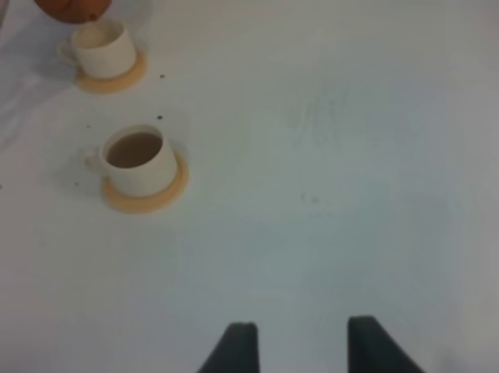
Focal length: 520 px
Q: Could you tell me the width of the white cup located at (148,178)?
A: 6.0 centimeters.
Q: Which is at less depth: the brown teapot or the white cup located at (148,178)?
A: The white cup.
